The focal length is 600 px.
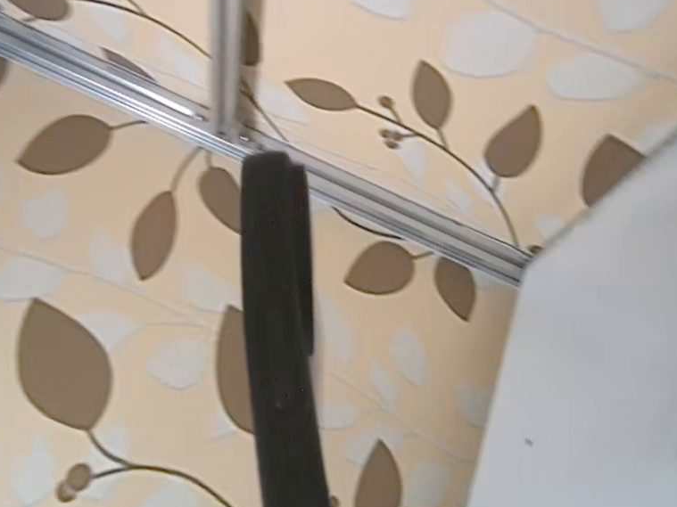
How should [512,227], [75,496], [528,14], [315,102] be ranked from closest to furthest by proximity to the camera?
[528,14]
[75,496]
[315,102]
[512,227]

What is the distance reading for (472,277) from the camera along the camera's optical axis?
820 mm

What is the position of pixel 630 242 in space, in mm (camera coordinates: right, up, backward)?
(253, 5, -526)

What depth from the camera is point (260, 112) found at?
0.770 m

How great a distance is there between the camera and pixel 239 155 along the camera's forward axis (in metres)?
0.809

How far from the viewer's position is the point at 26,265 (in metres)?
0.709

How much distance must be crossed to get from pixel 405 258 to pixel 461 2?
1.096ft

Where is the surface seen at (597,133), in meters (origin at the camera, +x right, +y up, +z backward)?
(0.253, 0.105, -0.608)

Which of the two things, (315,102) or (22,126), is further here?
(22,126)

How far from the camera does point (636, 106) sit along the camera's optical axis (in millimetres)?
568

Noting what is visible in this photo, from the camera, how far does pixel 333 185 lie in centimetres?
80.7

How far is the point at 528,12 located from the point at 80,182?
0.540m

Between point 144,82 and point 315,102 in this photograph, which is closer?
point 315,102

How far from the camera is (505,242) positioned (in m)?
0.804

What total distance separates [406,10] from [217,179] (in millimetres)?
335

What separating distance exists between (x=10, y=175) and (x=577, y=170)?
2.160ft

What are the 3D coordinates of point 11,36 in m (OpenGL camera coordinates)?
(-0.411, 0.249, -0.803)

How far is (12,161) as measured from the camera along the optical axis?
758 millimetres

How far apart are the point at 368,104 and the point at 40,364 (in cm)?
45.8

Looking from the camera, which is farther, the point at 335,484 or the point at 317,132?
the point at 317,132

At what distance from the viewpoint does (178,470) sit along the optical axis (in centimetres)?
65.0

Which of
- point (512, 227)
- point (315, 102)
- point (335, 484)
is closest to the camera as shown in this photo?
point (335, 484)

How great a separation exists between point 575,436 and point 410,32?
0.373 meters
